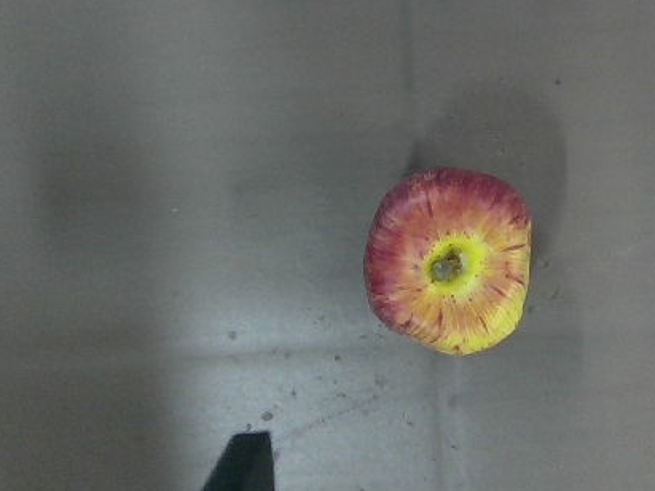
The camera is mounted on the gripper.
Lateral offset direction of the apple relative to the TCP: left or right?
left
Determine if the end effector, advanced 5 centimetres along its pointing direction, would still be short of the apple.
yes
